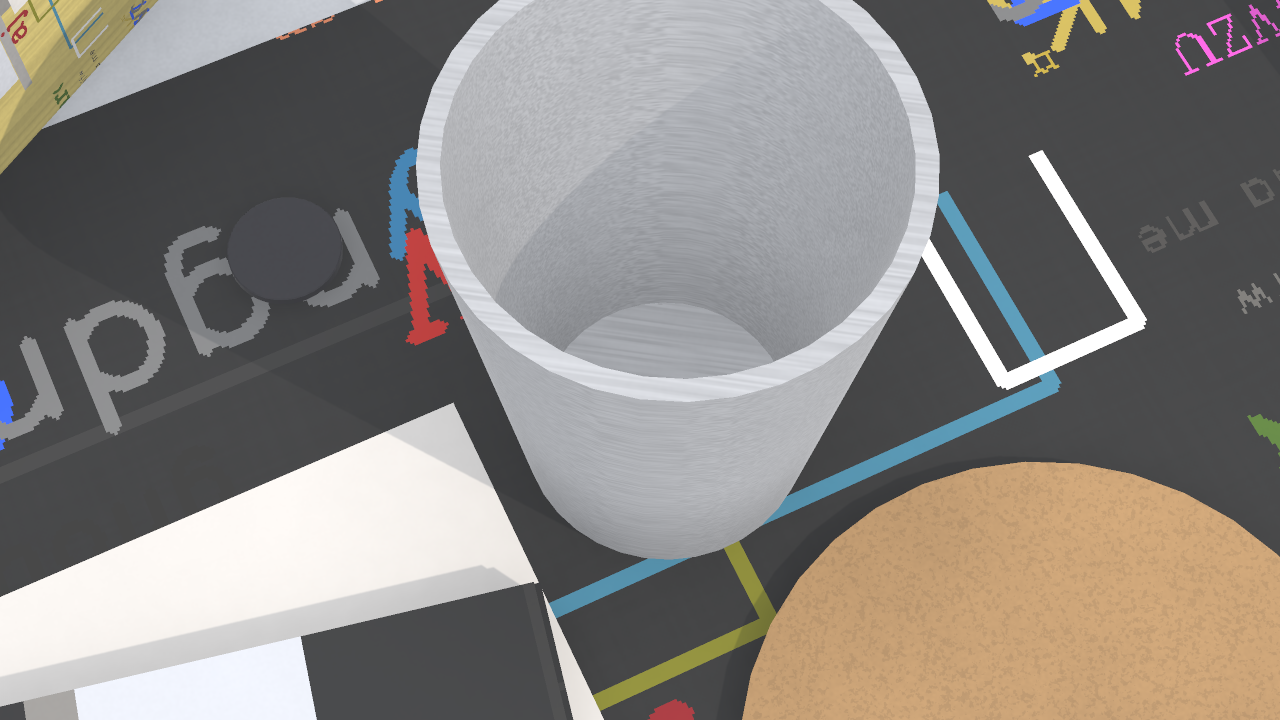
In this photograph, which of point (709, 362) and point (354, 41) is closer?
point (709, 362)

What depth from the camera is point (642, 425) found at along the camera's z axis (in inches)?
10.95

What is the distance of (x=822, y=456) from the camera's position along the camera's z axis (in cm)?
36.0

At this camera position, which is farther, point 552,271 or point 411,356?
point 411,356

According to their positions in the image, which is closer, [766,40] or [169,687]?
[766,40]

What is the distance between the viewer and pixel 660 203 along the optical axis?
0.34m

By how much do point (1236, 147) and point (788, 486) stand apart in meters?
0.11

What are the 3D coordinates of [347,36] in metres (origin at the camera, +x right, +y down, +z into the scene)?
(-0.051, -0.057, 0.391)

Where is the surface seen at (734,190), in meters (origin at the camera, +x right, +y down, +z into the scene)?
(0.014, -0.025, 0.335)

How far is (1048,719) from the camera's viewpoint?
13.36 inches

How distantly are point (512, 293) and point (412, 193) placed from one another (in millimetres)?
57

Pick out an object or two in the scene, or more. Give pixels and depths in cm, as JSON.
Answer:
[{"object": "cup", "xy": [675, 242], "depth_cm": 35.1}]

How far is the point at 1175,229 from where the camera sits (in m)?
0.38

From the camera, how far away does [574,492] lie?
0.33 meters

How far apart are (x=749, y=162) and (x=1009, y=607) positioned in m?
0.08

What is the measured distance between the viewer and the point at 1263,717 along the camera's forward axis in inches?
13.37

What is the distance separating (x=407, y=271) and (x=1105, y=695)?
0.434 ft

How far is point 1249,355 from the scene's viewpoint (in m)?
0.37
